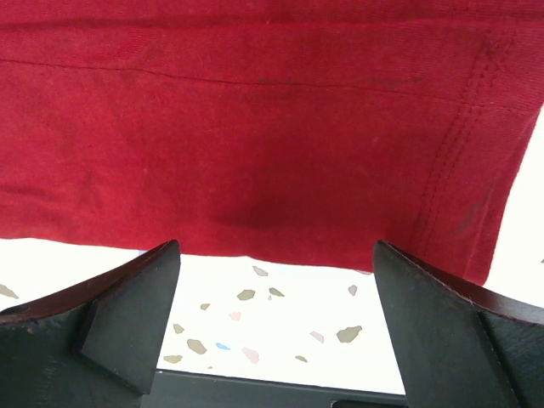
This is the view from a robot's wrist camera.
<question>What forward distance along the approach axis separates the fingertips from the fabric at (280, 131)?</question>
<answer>0.032 meters or so.</answer>
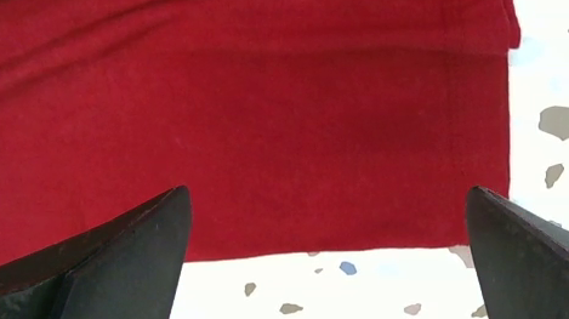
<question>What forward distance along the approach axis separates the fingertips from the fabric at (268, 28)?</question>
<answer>0.092 meters or so.</answer>
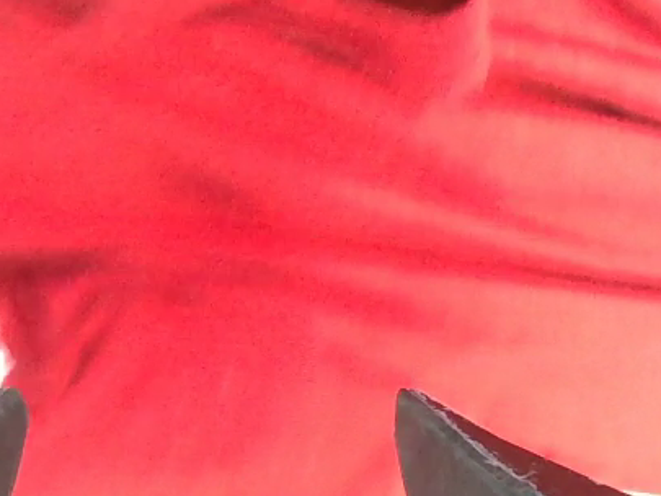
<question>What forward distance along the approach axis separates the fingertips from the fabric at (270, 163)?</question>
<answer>0.069 meters or so.</answer>
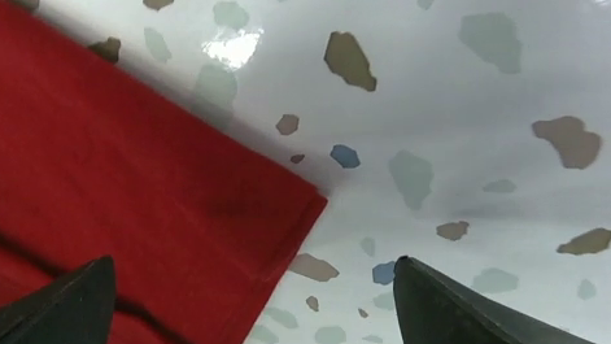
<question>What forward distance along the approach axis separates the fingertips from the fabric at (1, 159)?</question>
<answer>0.066 meters or so.</answer>
